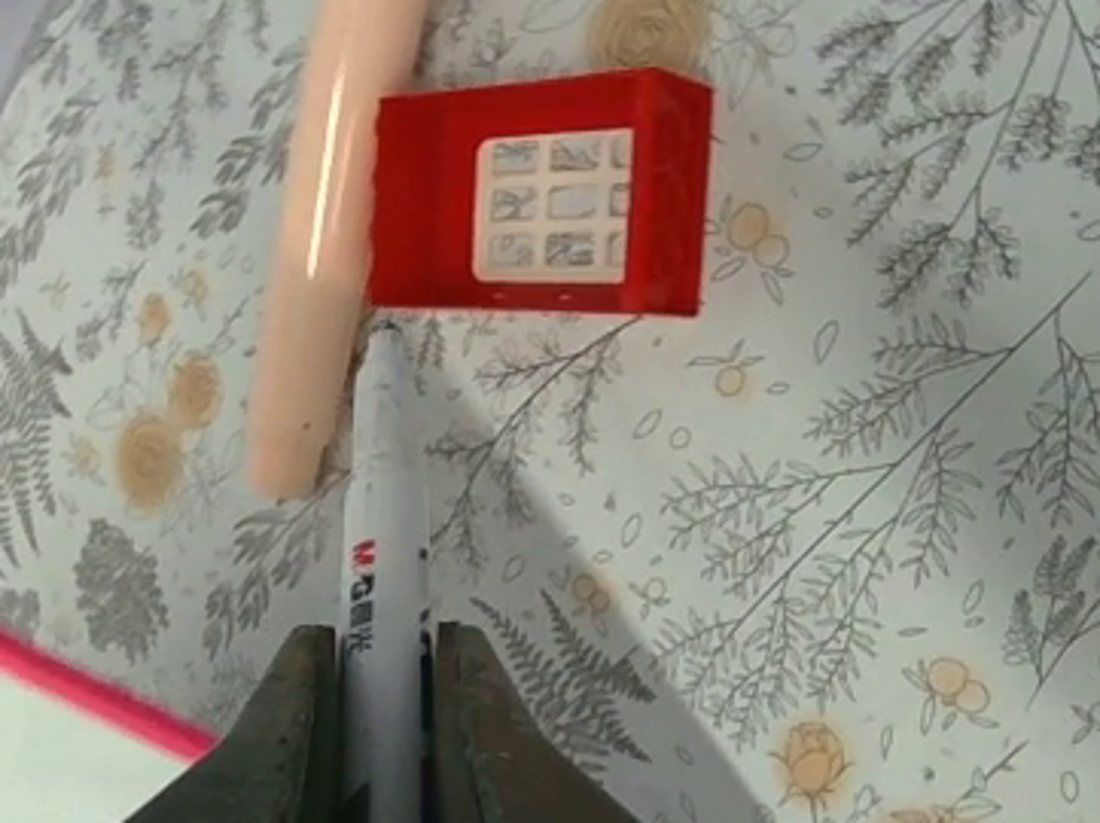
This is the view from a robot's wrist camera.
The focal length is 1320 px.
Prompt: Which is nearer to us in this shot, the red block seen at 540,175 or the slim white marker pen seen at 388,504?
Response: the slim white marker pen

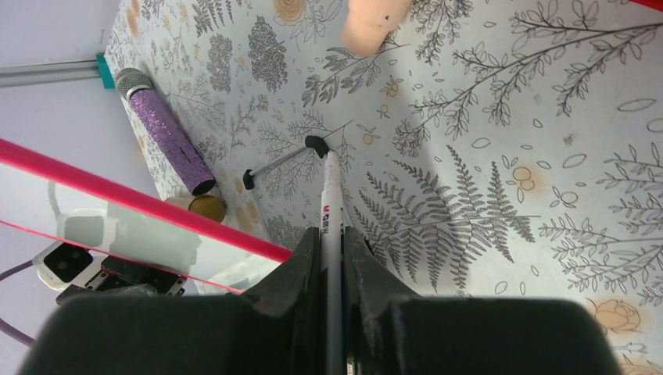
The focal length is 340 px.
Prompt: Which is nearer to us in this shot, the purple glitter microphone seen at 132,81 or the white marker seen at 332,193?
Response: the white marker

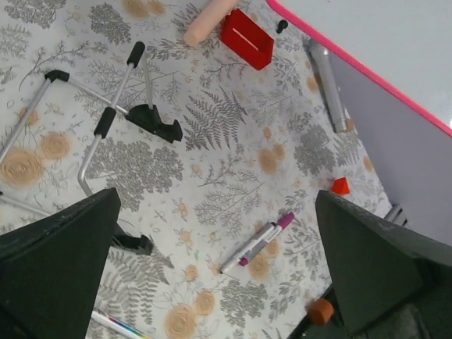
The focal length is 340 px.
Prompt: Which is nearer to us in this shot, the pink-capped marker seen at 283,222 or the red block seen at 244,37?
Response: the pink-capped marker

